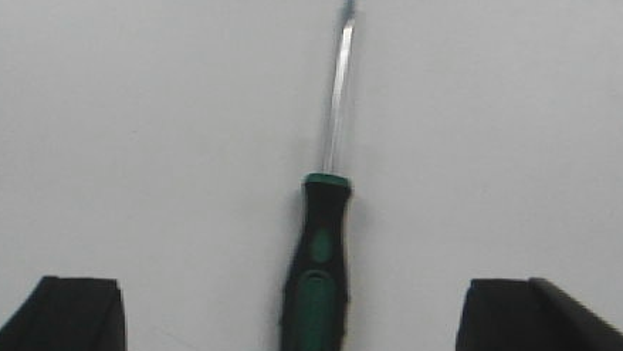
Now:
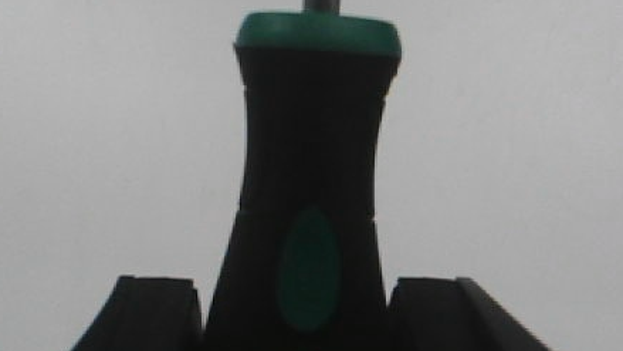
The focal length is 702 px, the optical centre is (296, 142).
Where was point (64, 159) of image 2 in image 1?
[81, 111]
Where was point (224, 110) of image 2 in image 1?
[224, 73]
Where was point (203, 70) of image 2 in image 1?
[206, 36]
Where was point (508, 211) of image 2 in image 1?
[468, 171]
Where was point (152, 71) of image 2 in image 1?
[160, 36]
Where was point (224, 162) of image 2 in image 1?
[223, 120]
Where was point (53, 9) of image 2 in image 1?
out of view
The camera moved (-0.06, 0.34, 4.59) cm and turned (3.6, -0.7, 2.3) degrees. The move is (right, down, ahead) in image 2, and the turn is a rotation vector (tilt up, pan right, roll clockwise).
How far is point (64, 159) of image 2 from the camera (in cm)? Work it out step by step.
Match in image 1: (81, 111)
Lens distortion: small
Without the rotation = (81, 111) rotated by (-3.6, 0.7, -2.3) degrees = (90, 164)
Disparity in x = 90 - 64 = 26 px
Pixels from centre = 90 - 296 = -206 px
Depth = (focal length * move right - pixels from centre * move ahead) / disparity = (702 * (-0.06) - (-206) * 4.59) / 26 = (-42.12 - (-945.54)) / 26 = 903.42 / 26 = 34.7 cm
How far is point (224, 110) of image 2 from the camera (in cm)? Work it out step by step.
Match in image 1: (224, 73)
Lens distortion: small
Without the rotation = (224, 73) rotated by (-3.6, 0.7, -2.3) degrees = (231, 120)
Disparity in y = 120 - 110 = 10 px
Pixels from centre = 120 - 142 = -22 px
Depth = (focal length * move down - pixels from centre * move ahead) / disparity = (702 * 0.34 - (-22) * 4.59) / 10 = (238.68 - (-100.98)) / 10 = 339.66 / 10 = 34.0 cm
